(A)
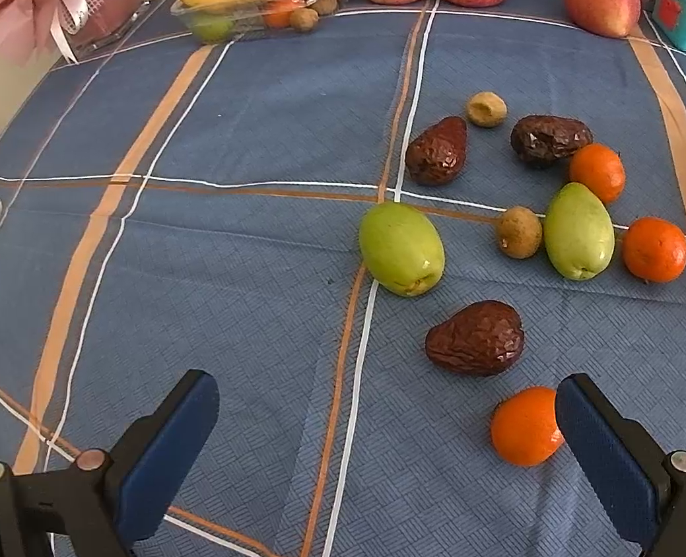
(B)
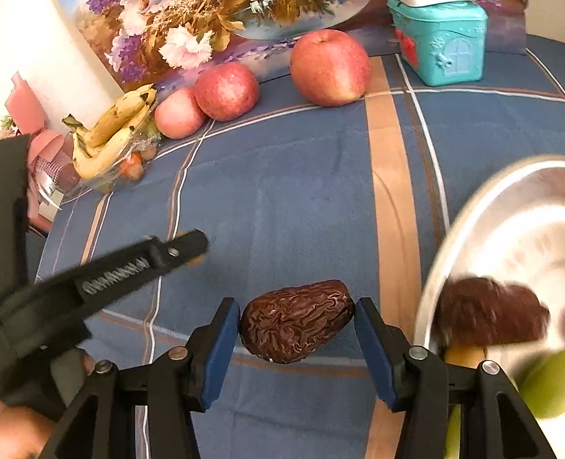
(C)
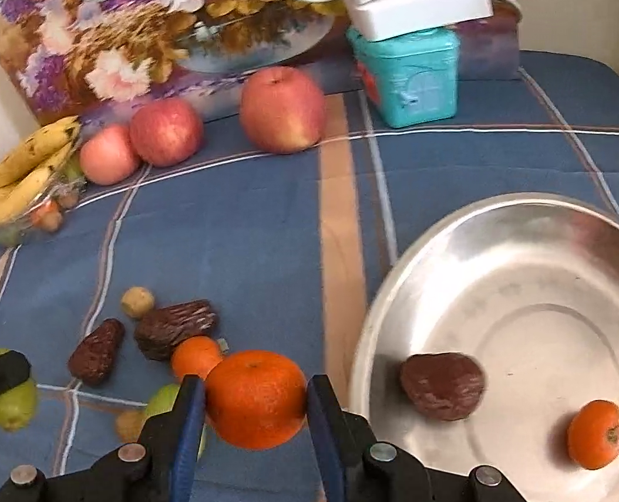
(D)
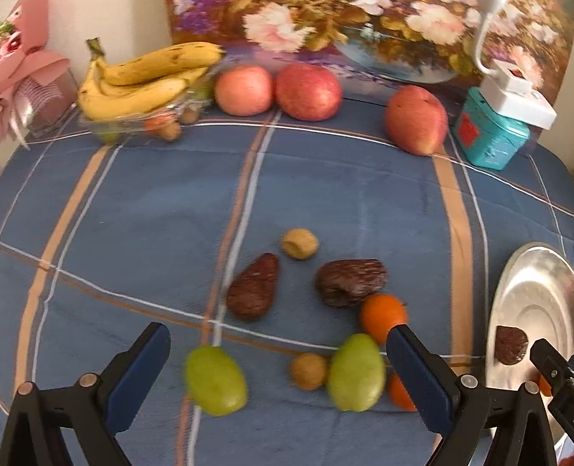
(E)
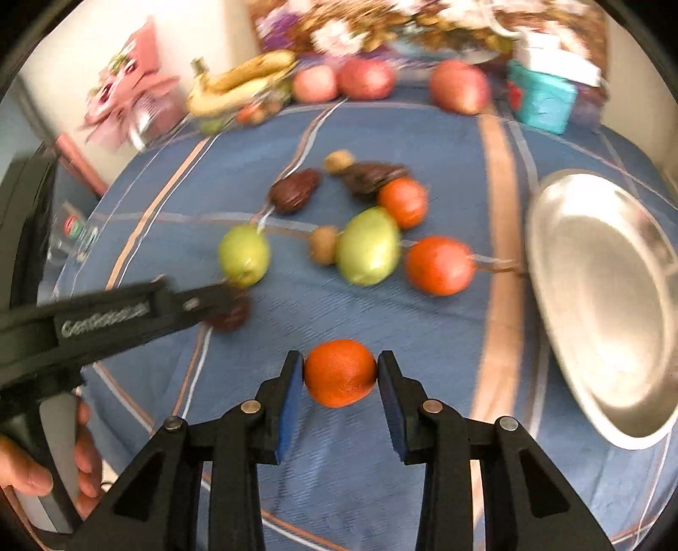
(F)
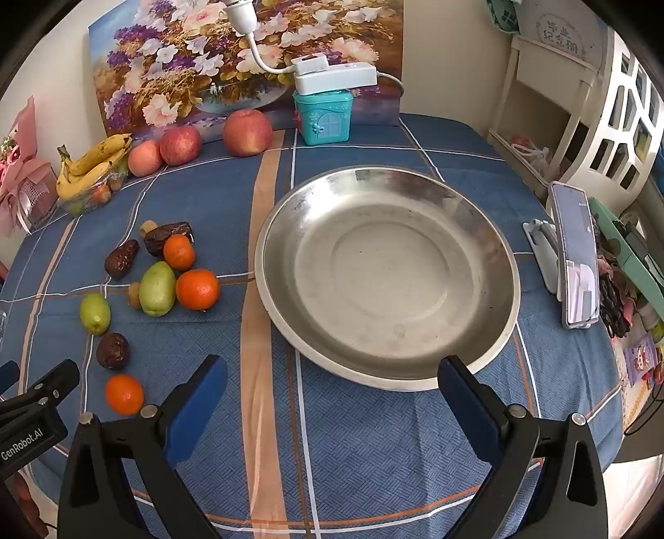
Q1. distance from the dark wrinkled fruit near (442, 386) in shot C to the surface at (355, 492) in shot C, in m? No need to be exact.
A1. 0.10 m

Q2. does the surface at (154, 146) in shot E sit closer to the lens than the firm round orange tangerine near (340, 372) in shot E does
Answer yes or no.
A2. no

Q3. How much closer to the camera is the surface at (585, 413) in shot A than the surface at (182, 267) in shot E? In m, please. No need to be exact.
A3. 0.14 m

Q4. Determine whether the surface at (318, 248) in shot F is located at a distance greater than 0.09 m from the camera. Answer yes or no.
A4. yes

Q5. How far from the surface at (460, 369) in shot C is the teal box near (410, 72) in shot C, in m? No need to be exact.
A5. 0.21 m

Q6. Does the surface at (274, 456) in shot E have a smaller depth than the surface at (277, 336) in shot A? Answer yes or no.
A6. yes

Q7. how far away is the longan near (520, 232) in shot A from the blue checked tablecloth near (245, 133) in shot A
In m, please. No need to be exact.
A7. 0.20 m

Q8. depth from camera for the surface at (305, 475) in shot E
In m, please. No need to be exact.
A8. 0.12 m

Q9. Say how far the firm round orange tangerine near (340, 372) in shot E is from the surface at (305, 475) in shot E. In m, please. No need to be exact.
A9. 0.08 m

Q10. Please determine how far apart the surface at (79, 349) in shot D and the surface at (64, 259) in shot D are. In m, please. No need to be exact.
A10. 0.10 m

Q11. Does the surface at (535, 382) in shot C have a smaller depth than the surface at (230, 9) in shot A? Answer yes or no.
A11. yes

